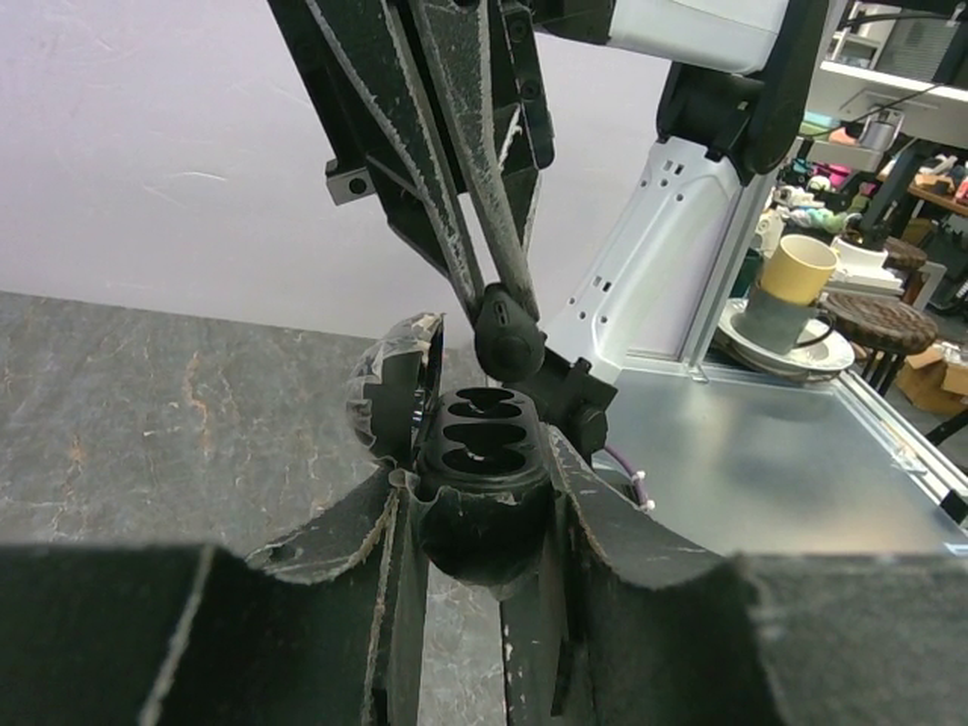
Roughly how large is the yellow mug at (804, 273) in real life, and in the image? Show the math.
Real span ≈ 8.0 cm
Opposite edges: (773, 253), (823, 285)
Span in pixels = √((823 - 773)² + (285 - 253)²) = 59 px
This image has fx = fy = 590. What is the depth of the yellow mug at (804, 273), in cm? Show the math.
Distance = focal length × real span / span in pixels = 590 × 8.0 / 59 = 80.0 cm
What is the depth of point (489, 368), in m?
0.139
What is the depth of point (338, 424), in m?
0.603
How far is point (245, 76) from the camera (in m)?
0.646
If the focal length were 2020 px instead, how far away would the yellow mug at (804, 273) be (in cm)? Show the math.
Distance = focal length × real span / span in pixels = 2020 × 8.0 / 59 = 273.9 cm
